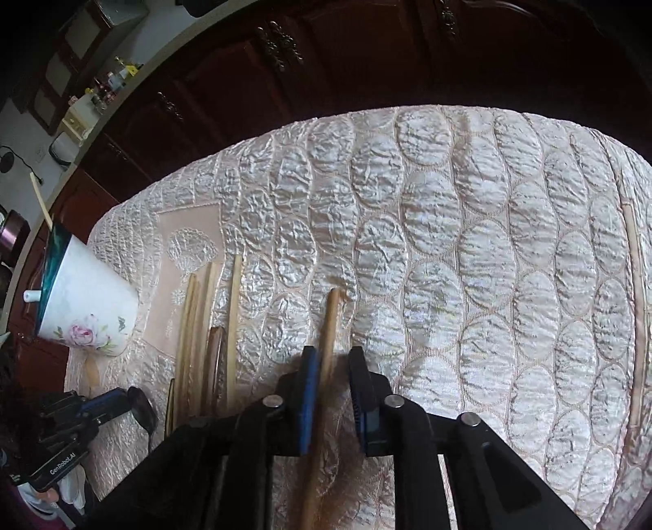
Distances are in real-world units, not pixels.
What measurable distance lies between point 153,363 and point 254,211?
15.9cm

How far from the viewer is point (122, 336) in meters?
0.199

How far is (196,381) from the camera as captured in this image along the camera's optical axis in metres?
0.147

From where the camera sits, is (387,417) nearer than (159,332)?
Yes

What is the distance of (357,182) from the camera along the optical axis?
132mm

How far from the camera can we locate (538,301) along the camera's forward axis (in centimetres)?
9.3

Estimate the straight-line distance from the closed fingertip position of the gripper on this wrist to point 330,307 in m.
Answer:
0.028

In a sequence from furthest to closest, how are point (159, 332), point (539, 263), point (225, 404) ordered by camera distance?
point (159, 332) → point (225, 404) → point (539, 263)

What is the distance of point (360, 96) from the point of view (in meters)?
0.539

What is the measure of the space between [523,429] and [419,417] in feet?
0.235

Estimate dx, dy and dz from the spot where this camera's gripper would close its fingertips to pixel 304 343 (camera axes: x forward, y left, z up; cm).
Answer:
(1.0, 1.6, 0.5)

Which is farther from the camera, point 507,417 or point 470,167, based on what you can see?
point 470,167

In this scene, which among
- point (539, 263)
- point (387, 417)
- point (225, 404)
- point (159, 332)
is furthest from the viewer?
point (159, 332)

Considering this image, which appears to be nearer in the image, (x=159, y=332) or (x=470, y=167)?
(x=470, y=167)

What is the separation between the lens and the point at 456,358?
0.349 feet

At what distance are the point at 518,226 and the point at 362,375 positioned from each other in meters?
0.107

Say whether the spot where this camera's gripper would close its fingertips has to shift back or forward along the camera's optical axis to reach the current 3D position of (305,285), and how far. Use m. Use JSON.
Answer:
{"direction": "forward", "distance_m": 0.020}

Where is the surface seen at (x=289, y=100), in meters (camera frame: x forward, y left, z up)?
(0.567, 0.119, 0.539)

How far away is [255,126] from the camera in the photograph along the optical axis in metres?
0.660

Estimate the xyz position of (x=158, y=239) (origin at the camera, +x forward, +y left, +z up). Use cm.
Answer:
(21.6, 18.1, 5.0)

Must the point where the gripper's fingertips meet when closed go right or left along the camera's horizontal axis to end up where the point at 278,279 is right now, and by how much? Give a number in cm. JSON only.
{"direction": "left", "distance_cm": 3.4}

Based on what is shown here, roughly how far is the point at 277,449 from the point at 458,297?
0.103 meters

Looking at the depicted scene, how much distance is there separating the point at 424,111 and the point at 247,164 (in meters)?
0.125

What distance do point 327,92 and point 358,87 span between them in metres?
0.086

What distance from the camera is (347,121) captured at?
132 mm

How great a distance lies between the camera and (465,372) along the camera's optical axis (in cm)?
10.2

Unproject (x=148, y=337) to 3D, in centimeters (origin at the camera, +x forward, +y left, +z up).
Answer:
(19.0, 17.4, -4.8)
